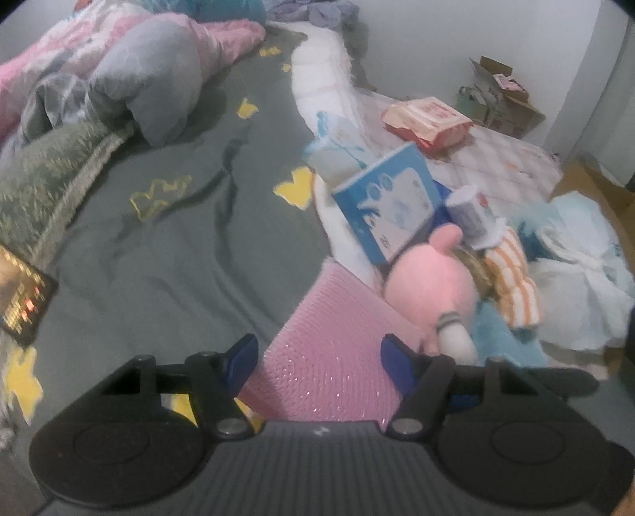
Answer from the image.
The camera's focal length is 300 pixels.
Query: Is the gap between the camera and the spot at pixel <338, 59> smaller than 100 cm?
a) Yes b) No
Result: a
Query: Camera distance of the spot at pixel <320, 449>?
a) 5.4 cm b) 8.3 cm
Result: a
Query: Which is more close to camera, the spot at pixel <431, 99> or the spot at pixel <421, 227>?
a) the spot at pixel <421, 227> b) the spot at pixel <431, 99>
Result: a
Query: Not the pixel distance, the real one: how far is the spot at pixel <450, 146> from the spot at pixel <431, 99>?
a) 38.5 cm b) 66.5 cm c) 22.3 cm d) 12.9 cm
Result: d
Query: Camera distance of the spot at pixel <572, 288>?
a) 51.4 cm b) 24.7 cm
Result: b
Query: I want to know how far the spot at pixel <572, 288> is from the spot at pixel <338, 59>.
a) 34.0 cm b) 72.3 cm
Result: b
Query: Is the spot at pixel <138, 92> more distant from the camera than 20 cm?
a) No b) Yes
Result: b
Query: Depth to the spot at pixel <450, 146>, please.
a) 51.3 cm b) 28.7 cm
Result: a
